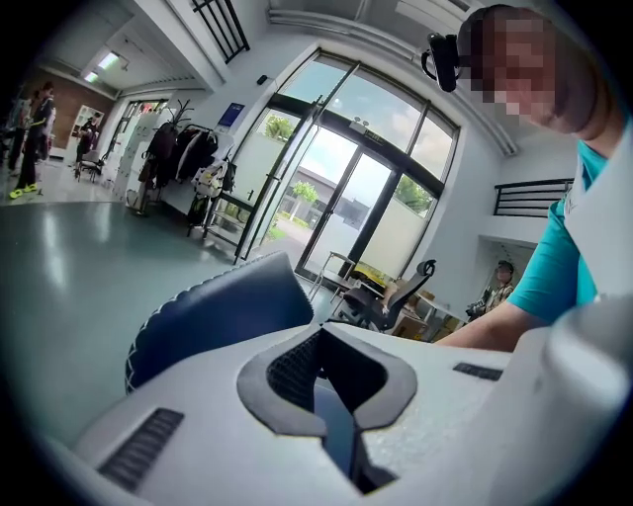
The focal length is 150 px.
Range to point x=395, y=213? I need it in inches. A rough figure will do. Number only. 94
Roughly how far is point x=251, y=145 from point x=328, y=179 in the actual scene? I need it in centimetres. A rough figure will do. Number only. 145
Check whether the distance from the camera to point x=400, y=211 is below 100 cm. no
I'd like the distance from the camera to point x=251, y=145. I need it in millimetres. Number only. 2126
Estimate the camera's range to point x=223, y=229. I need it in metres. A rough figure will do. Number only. 2.21
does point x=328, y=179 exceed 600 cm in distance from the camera no
